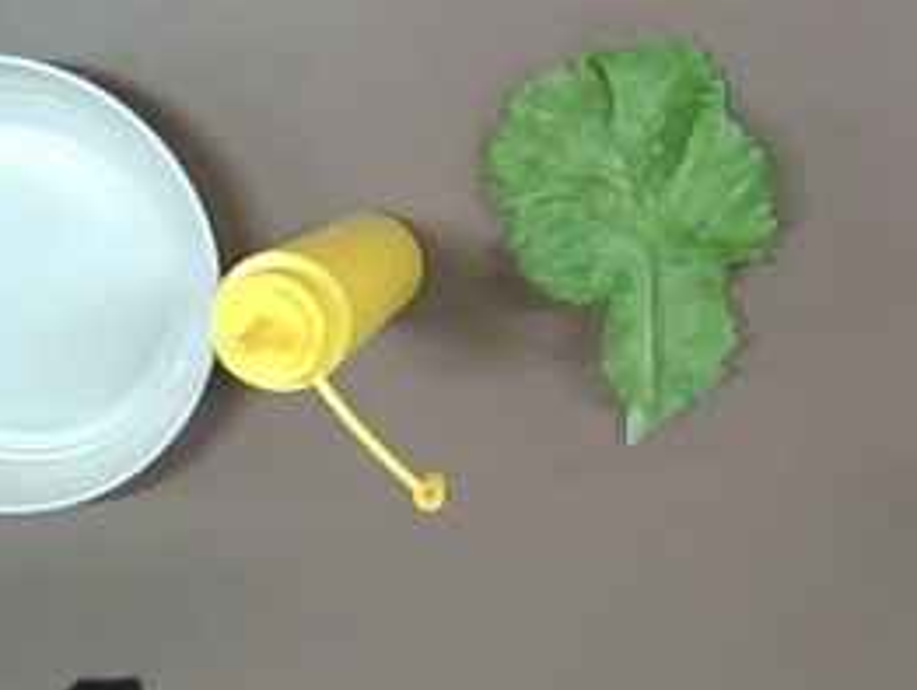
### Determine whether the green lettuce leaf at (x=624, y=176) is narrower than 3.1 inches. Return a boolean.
False

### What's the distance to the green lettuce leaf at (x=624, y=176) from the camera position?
Roughly 22.3 inches.

